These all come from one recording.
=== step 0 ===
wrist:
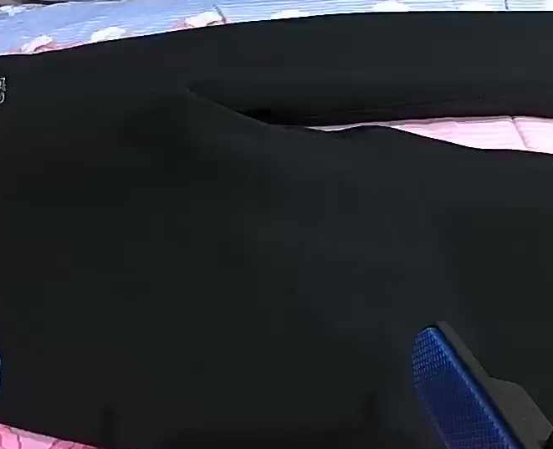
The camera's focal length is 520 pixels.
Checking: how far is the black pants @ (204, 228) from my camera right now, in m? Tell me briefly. 0.268 metres from the camera.
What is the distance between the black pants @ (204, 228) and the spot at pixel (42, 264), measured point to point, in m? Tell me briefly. Around 0.090 metres.
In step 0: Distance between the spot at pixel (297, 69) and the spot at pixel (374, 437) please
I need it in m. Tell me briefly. approx 0.239 metres
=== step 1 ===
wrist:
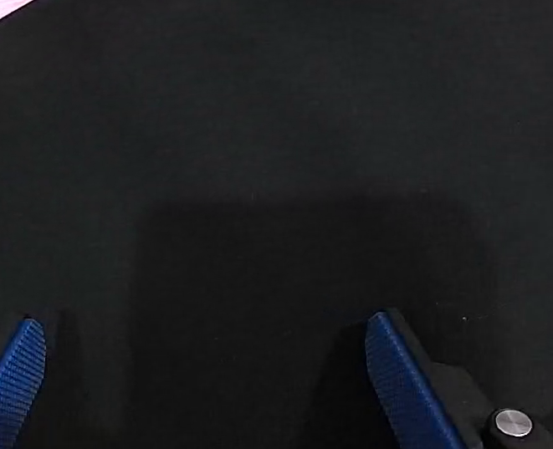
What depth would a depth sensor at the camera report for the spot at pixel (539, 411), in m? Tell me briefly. Depth: 0.109 metres.
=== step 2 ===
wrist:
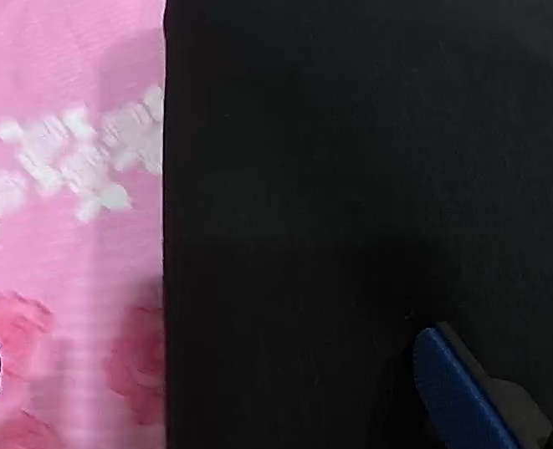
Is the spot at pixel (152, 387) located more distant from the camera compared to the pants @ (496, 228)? Yes
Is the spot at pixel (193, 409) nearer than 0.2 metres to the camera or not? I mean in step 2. Yes
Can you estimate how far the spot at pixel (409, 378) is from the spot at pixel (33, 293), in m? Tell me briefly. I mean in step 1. 0.105 metres or so.
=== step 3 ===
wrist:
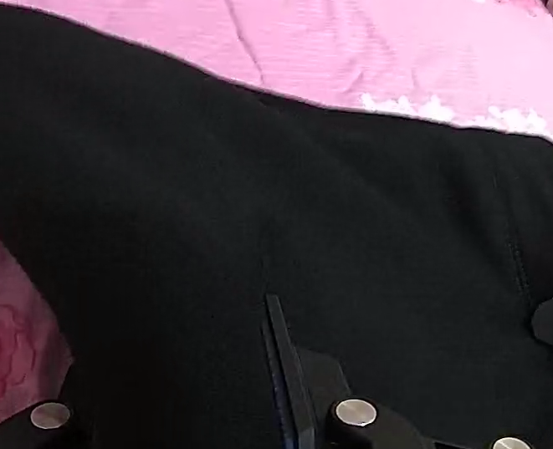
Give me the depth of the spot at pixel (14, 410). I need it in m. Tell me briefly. 0.147 metres or so.
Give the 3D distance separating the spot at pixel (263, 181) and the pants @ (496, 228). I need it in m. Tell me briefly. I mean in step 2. 0.068 metres or so.
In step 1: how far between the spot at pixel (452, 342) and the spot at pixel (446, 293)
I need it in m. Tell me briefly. I'd say 0.012 metres.
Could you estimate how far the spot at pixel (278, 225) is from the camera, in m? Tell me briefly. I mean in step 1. 0.136 metres or so.
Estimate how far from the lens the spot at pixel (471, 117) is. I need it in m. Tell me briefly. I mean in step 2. 0.152 metres from the camera.
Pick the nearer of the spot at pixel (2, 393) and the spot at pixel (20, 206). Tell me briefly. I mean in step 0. The spot at pixel (2, 393).
